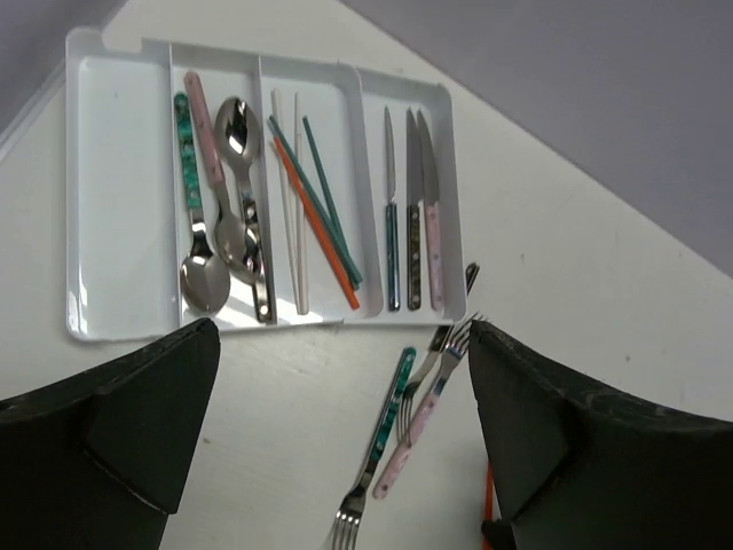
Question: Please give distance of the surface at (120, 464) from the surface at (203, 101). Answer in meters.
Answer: 0.406

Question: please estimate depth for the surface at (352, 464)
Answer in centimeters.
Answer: 42.8

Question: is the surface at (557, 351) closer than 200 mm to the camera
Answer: no

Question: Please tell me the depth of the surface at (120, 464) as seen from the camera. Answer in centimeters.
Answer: 8.9

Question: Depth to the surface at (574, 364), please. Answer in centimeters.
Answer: 55.1

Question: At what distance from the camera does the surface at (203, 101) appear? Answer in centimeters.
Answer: 42.5

